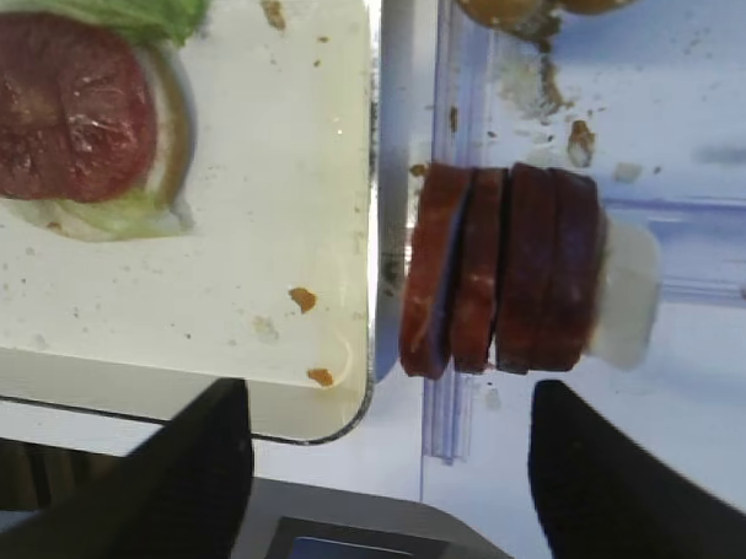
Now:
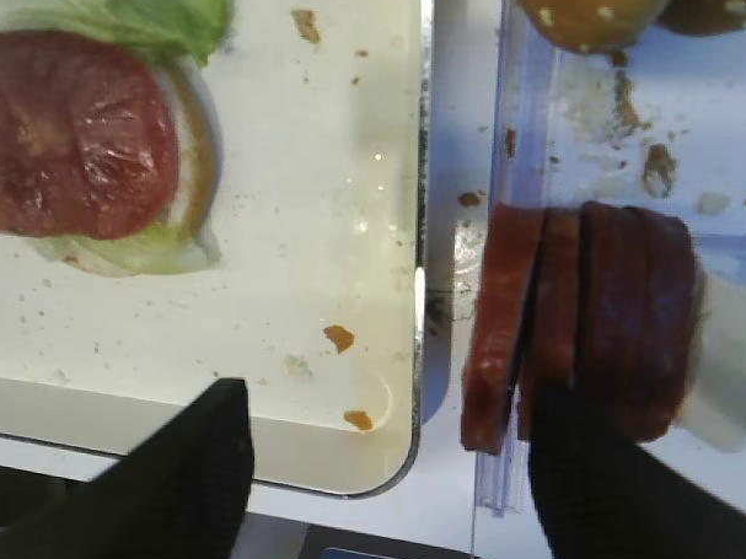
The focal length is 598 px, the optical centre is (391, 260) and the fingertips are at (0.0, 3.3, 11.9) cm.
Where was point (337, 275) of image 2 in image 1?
[300, 241]
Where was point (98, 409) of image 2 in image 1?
[77, 371]
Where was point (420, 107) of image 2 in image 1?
[371, 82]
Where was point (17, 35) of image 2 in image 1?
[15, 15]
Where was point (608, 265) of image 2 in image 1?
[524, 208]
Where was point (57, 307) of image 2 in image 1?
[38, 274]
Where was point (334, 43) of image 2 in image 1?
[299, 30]
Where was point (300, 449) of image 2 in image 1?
[266, 403]
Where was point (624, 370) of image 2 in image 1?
[538, 299]
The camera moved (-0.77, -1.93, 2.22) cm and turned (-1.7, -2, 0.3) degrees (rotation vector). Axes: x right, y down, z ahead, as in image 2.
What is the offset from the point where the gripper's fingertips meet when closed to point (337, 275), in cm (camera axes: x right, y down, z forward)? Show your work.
Same point in image 1: (300, 241)
Lens distortion: small
With the camera's turn undone = (300, 241) rotated by (1.7, 2, -0.3) degrees = (321, 224)
Shift in y = 224 - 275 = -51 px
Pixels from centre = 224 - 260 = -36 px
Depth = (focal length · move down - pixels from centre · move ahead) / shift = (598 · (-1.93) - (-36) · 2.22) / (-51) = (-1154.14 - (-79.92)) / (-51) = -1074.22 / (-51) = 21.1 cm
Right of the camera = (x - centre x) · depth / focal length = (337 - 391) · 21.1 / 598 = -1.9 cm
Down from the camera = (y - centre y) · depth / focal length = (275 - 260) · 21.1 / 598 = 0.5 cm
Offset = (right, down, depth) - fingertips = (-1.9, 0.5, 21.1) - (0.0, 3.3, 11.9) = (-1.9, -2.8, 9.2) cm
If I closed now, would that point be between the fingertips? no
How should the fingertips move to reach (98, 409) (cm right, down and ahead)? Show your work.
Same point in image 1: (77, 371)
Lens distortion: small
With the camera's turn undone = (77, 371) rotated by (1.7, 2, -0.3) degrees = (105, 353)
Shift in y = 353 - 409 = -56 px
Pixels from centre = 353 - 260 = 93 px
Depth = (focal length · move down - pixels from centre · move ahead) / shift = (598 · (-1.93) - 93 · 2.22) / (-56) = (-1154.14 - 206.46) / (-56) = -1360.6 / (-56) = 24.3 cm
Right of the camera = (x - centre x) · depth / focal length = (98 - 391) · 24.3 / 598 = -11.9 cm
Down from the camera = (y - centre y) · depth / focal length = (409 - 260) · 24.3 / 598 = 6.1 cm
Offset = (right, down, depth) - fingertips = (-11.9, 6.1, 24.3) - (0.0, 3.3, 11.9) = (-11.9, 2.8, 12.4) cm
If I closed now, would that point be between the fingertips? no
